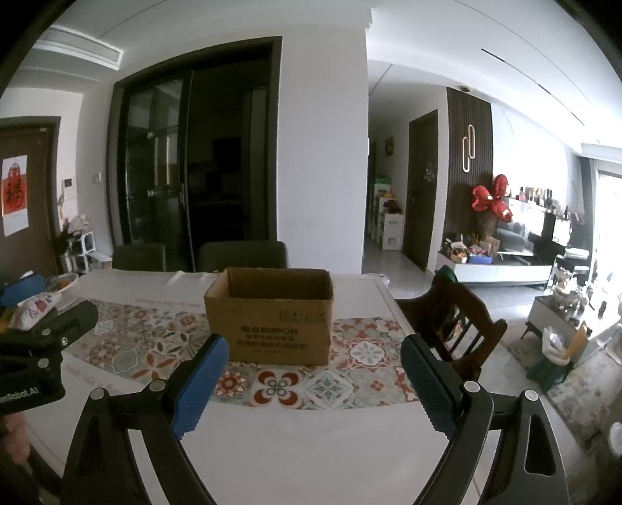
distance camera to the spot at pixel (354, 307) = 0.7 m
the spot at pixel (173, 380)-the spot at pixel (329, 291) closer to camera = the spot at pixel (173, 380)
foreground pick, the spot at pixel (484, 131) vs the spot at pixel (479, 94) = the spot at pixel (479, 94)
the spot at pixel (336, 175) observed depth = 1.5 m
the spot at pixel (484, 131) to the spot at pixel (479, 94) straight line = 0.5 m
the spot at pixel (204, 110) camera depth = 1.4 m
